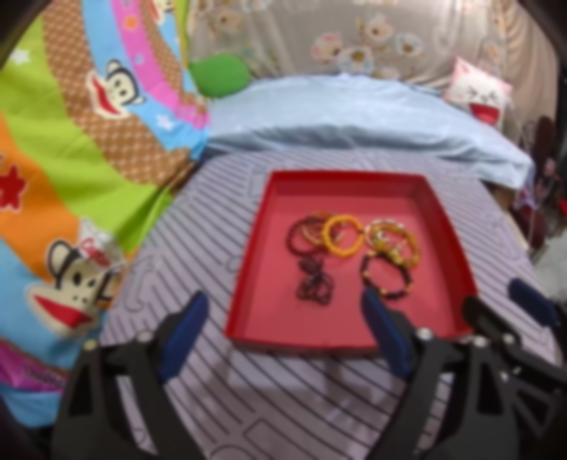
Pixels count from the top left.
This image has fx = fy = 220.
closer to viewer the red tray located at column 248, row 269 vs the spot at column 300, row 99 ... the red tray located at column 248, row 269
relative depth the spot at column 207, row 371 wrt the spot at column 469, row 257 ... -4.3 cm
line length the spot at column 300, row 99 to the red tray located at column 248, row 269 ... 70.6 cm
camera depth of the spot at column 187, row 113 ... 57.1 cm
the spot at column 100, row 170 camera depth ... 30.6 cm
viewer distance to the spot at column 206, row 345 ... 20.1 cm
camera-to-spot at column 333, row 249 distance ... 25.0 cm
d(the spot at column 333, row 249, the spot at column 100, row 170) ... 44.8 cm
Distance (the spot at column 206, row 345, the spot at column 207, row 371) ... 3.0 cm
